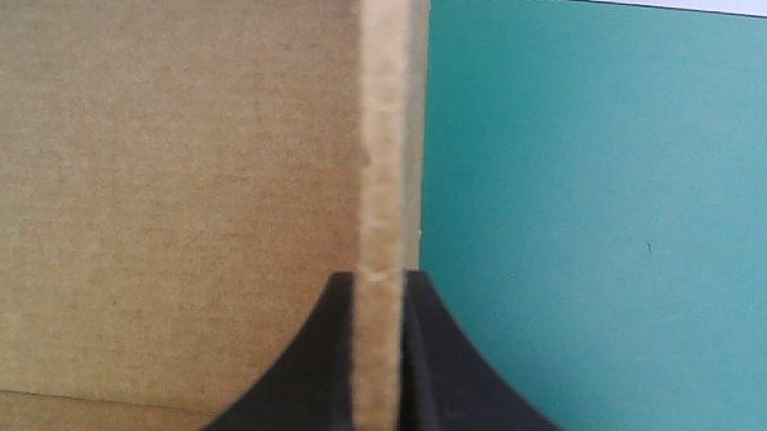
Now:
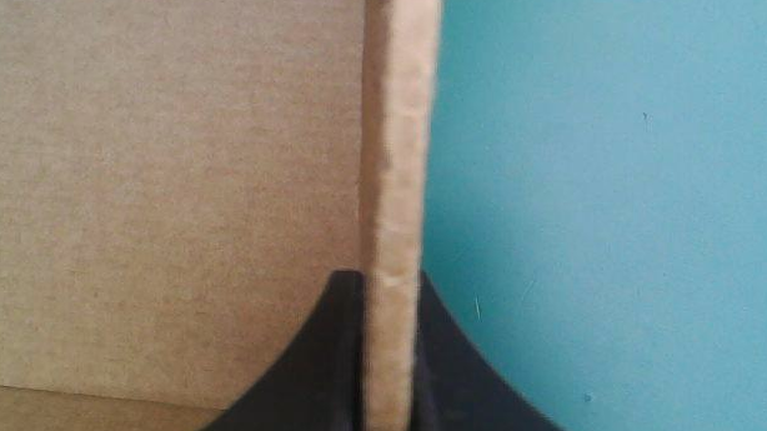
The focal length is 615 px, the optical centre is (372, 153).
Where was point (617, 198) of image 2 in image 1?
[623, 315]
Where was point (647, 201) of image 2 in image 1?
[650, 319]
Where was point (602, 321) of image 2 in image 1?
out of view
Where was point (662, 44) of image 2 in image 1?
[654, 179]
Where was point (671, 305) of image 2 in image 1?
[678, 416]
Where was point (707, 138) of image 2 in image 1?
[700, 261]
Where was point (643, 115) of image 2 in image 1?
[642, 241]
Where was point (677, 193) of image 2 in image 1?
[677, 311]
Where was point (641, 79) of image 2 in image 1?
[638, 210]
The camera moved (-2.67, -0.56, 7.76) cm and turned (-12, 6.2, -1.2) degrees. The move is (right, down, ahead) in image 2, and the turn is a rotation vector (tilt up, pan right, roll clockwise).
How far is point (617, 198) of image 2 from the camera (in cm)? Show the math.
Match in image 1: (623, 315)
Lens distortion: small
With the camera's turn undone = (623, 315) rotated by (12, -6.2, 1.2) degrees = (540, 183)
Parallax in x = 540 - 617 = -77 px
Pixels from centre = 540 - 372 = 168 px
Depth = (focal length × move right - pixels from centre × move ahead) / parallax = (615 × (-2.67) - 168 × 7.76) / (-77) = (-1642.05 - 1303.68) / (-77) = -2945.73 / (-77) = 38.3 cm
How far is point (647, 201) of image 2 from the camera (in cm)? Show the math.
Match in image 1: (650, 319)
Lens distortion: small
With the camera's turn undone = (650, 319) rotated by (12, -6.2, 1.2) degrees = (564, 187)
Parallax in x = 564 - 647 = -83 px
Pixels from centre = 564 - 372 = 192 px
Depth = (focal length × move right - pixels from centre × move ahead) / parallax = (615 × (-2.67) - 192 × 7.76) / (-83) = (-1642.05 - 1489.92) / (-83) = -3131.97 / (-83) = 37.7 cm
